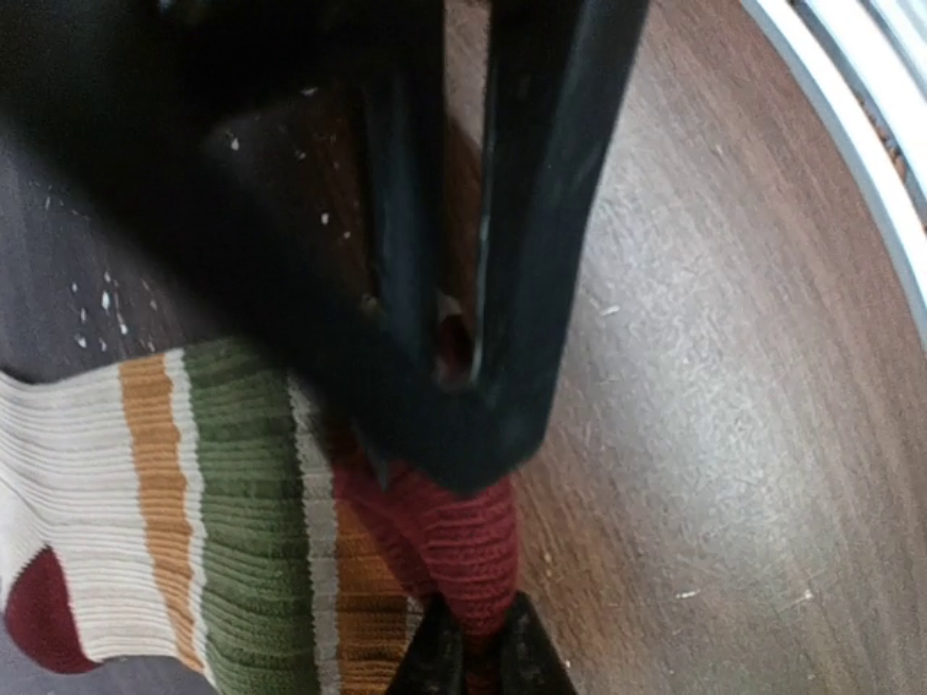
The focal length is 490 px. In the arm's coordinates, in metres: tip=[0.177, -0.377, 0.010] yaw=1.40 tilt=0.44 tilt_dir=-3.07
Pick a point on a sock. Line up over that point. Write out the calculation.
Sock: pixel (175, 524)
Going straight down, the gripper lands at: (481, 614)
Gap right in the image ≈ -0.074 m
Gap up in the image ≈ 0.014 m
Image right, in the arm's axes = (cos(yaw), sin(yaw)) = (cos(1.40), sin(1.40)) = (0.170, 0.985)
Image up, in the arm's axes = (-sin(yaw), cos(yaw)) = (-0.985, 0.170)
Move = gap right · image right + gap up · image up = -0.074 · (0.170, 0.985) + 0.014 · (-0.985, 0.170) = (-0.026, -0.071) m
Goal = tip + move = (0.177, -0.377) + (-0.026, -0.071) = (0.151, -0.448) m
Distance to move = √((-0.026)² + (-0.071)²) = 0.076 m
Lined up before moving (within 0.02 m)? 0.076 ≥ 0.02, so no
